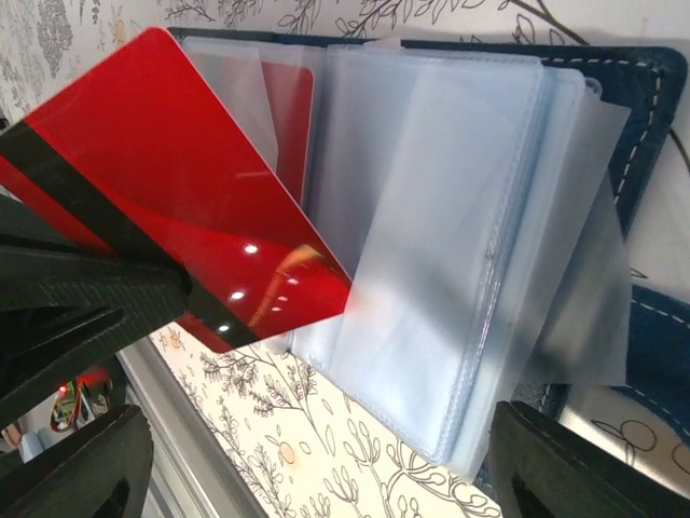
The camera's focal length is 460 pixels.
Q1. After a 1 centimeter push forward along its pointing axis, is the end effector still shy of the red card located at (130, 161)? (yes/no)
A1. Yes

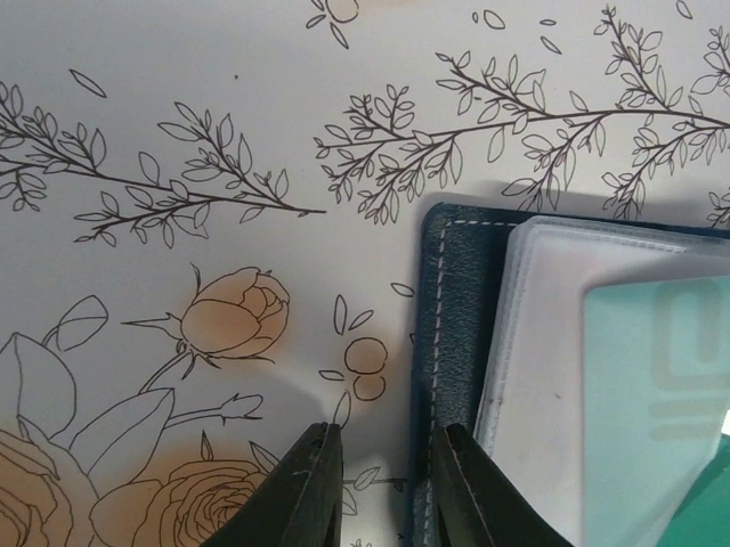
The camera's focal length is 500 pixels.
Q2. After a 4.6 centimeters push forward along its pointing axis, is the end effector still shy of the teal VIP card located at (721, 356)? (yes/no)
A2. No

